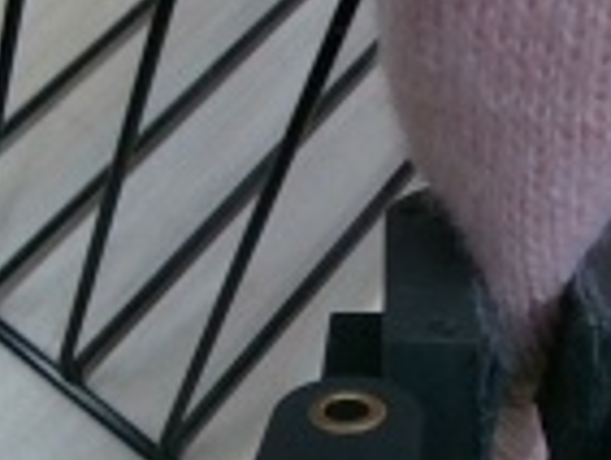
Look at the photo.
The photo places pixel column 119, row 440 at a depth of 24.4 cm.
Pixel column 487, row 28 and pixel column 478, row 362 are 2.9 cm apart.
Between pixel column 409, row 440 and pixel column 348, row 262, the one lying at greater depth is pixel column 348, row 262.
